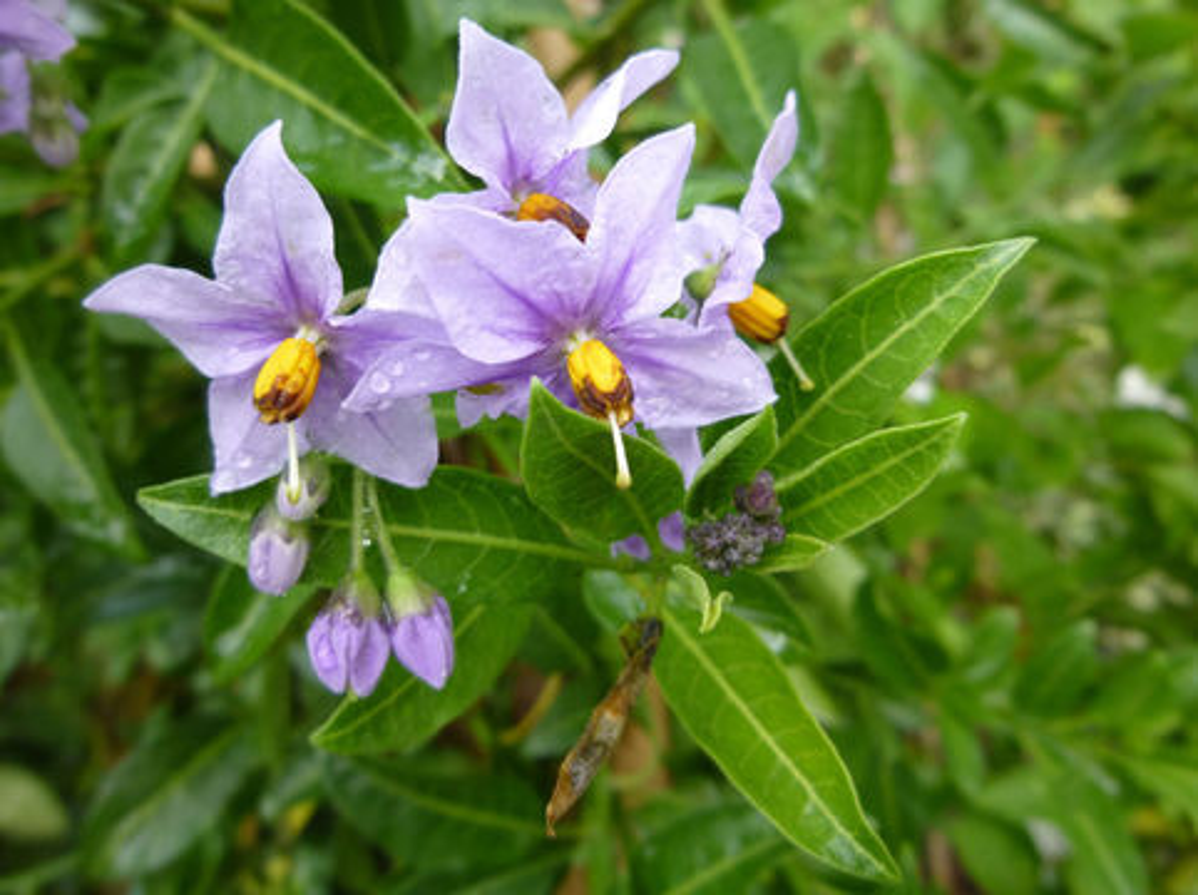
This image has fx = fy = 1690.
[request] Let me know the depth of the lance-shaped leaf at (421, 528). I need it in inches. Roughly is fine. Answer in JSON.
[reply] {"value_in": 6}
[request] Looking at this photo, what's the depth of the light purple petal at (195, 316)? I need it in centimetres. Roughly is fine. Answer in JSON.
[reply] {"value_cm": 14}
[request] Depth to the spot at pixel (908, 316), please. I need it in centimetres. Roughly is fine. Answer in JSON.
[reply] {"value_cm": 14}
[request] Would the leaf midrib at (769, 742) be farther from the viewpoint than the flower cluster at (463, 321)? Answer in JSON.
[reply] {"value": true}
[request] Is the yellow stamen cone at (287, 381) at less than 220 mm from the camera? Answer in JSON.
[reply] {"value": true}
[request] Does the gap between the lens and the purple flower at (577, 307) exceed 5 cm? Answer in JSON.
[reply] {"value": true}
